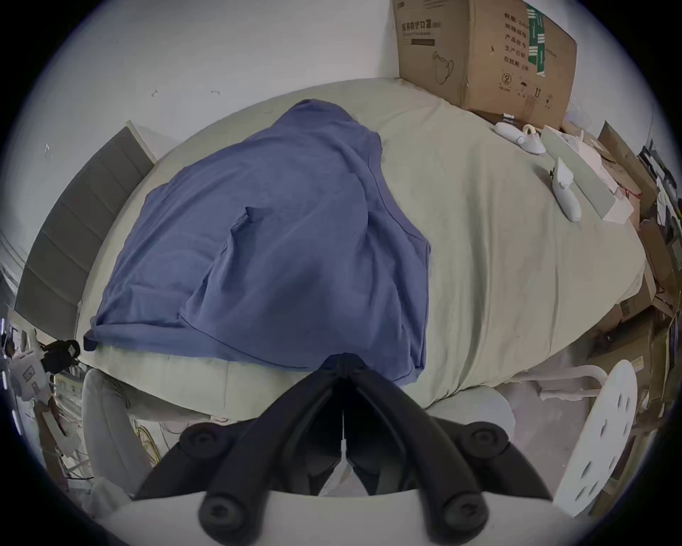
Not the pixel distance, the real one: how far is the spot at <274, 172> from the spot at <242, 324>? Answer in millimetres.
Roughly 238 mm

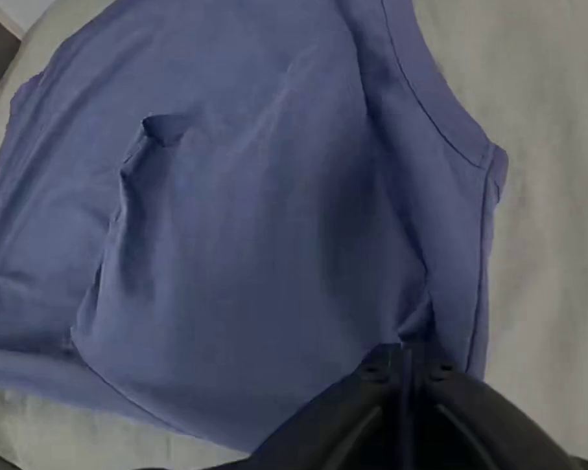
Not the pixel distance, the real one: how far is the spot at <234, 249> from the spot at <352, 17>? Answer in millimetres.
Roughly 152 mm

